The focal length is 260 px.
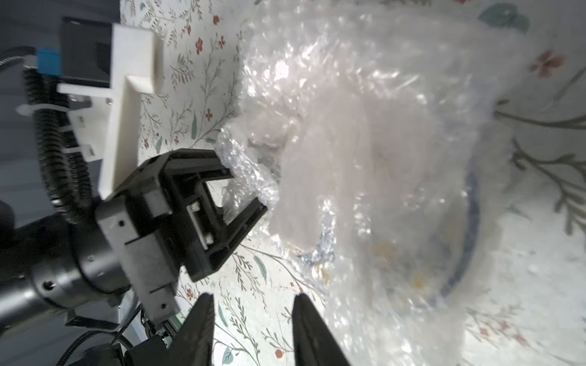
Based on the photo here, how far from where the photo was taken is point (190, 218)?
0.13 m

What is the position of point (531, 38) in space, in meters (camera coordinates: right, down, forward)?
(0.108, -0.062, 0.130)

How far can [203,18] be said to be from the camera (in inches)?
10.94

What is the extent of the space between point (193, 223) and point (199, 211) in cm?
1.0

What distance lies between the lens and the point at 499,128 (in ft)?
0.46

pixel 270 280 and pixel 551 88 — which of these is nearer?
pixel 551 88

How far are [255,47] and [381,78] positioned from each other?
0.204 ft

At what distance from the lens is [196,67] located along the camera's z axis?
0.30 m

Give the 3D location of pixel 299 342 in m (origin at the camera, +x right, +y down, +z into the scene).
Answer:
(0.001, 0.045, 0.082)

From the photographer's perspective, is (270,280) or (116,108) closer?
(116,108)

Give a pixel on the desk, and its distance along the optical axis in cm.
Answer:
(553,294), 13.8 cm

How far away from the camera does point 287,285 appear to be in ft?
0.79

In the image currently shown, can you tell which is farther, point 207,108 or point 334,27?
point 207,108

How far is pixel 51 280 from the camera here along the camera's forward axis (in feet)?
0.40

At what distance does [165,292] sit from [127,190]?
51mm

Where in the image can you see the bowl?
(430,250)

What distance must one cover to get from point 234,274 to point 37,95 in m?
0.23

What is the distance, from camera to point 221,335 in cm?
31.6

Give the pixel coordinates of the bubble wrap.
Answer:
[356,129]

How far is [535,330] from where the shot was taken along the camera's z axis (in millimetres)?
144
